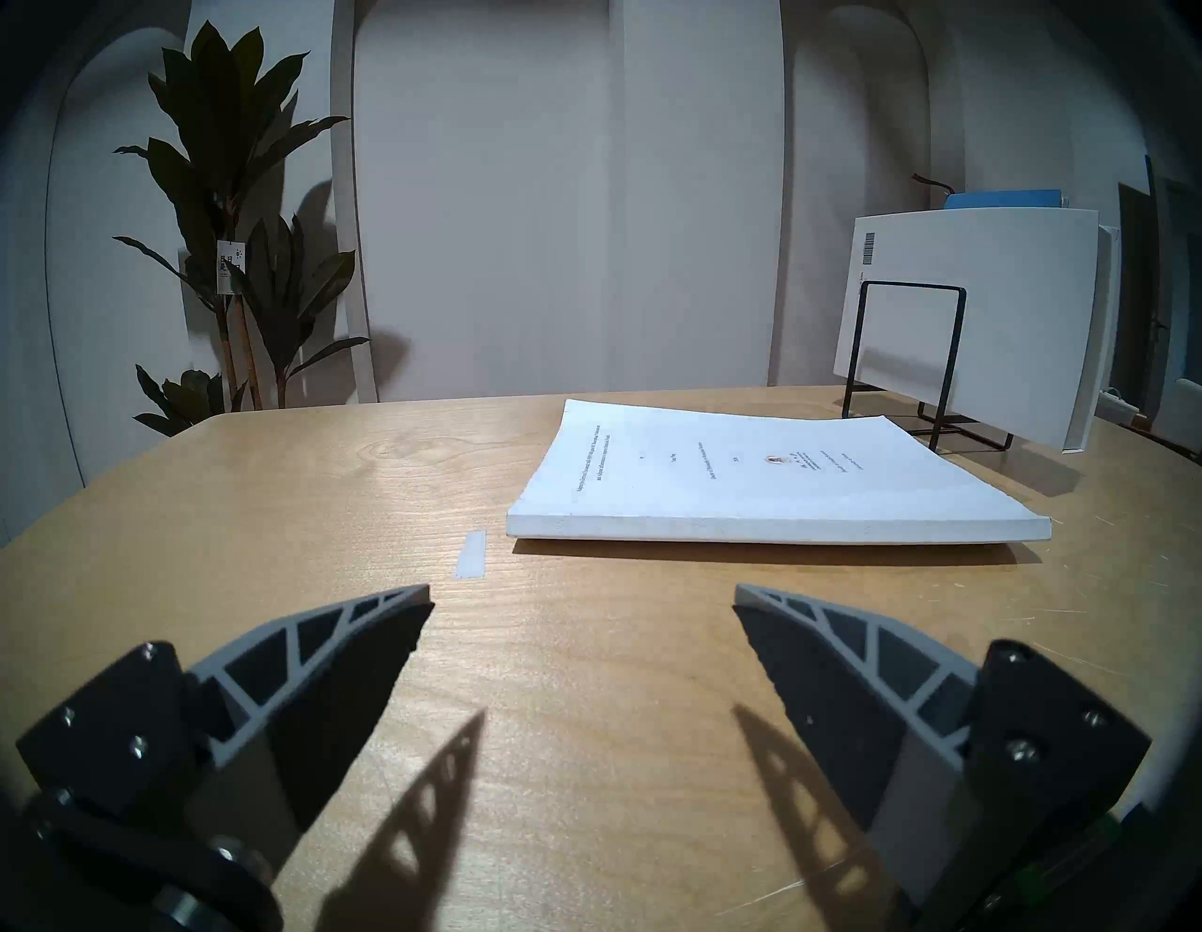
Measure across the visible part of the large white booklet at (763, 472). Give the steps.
Actual span ≈ 28.9 cm
Opposite edges: (538, 468), (975, 477)
Apparent span = √((975 - 538)² + (477 - 468)²) = 437 px
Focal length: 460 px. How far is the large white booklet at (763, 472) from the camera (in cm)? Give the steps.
Distance from the camera = focal length × actual span / apparent span = 460 × 28.9 / 437 = 30.4 cm
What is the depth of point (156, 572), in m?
0.208
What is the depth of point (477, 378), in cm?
152.6
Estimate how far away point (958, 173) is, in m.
1.372
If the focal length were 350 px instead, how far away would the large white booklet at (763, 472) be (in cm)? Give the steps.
Distance from the camera = focal length × actual span / apparent span = 350 × 28.9 / 437 = 23.1 cm
